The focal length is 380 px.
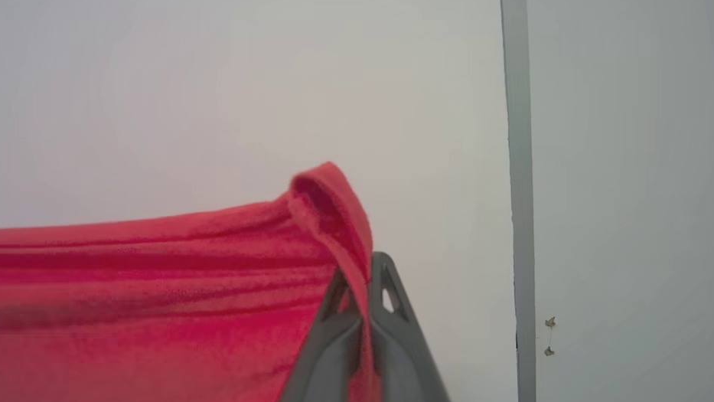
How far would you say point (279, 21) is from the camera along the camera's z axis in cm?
35.0

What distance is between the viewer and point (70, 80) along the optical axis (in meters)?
0.325

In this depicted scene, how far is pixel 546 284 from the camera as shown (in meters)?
0.430

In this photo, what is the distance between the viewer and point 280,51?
1.140ft

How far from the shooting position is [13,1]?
355 mm

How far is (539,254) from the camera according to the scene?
0.432 m

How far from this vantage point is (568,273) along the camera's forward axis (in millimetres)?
432

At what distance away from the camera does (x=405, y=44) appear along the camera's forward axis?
0.371 m

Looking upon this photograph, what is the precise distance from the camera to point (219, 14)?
0.342m

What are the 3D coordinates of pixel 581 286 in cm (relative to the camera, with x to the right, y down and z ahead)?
(25.9, 10.0, 43.4)
